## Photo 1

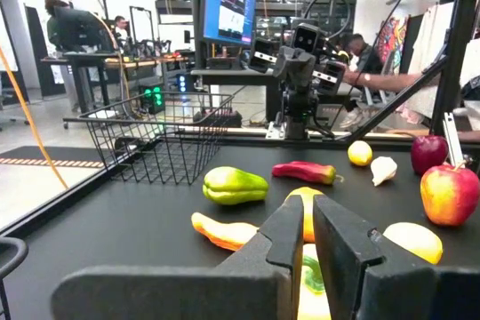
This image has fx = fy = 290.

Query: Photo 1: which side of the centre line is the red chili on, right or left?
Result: right
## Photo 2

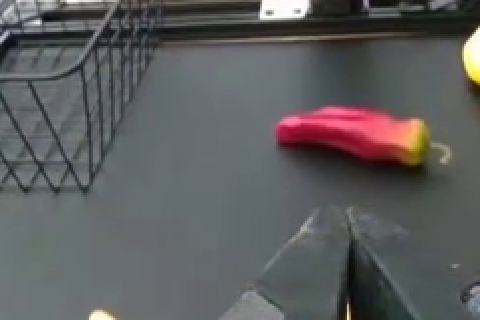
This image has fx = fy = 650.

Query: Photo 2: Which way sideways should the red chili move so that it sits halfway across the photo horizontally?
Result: left
